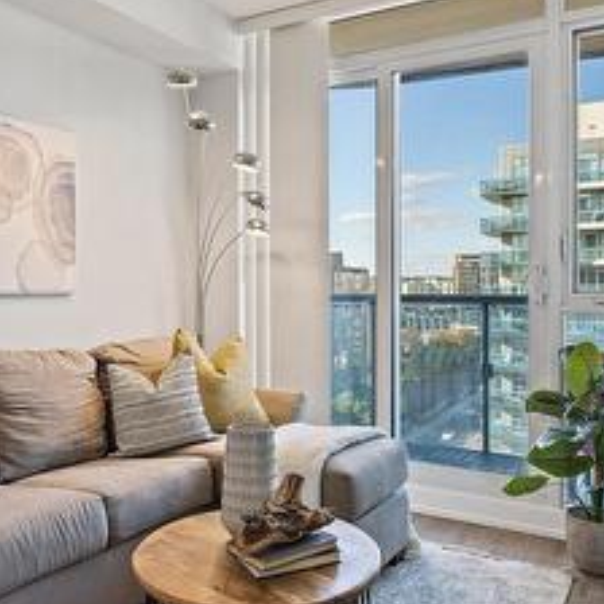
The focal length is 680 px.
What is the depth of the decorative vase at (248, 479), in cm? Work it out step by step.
Edge pixels: (241, 423), (235, 535)
Physical size ≈ 28.3 cm
Apparent size = √((241 − 235)² + (535 − 423)²) = 112 px
Depth = focal length × physical size ÷ apparent size = 680 × 28.3 ÷ 112 = 171.8 cm
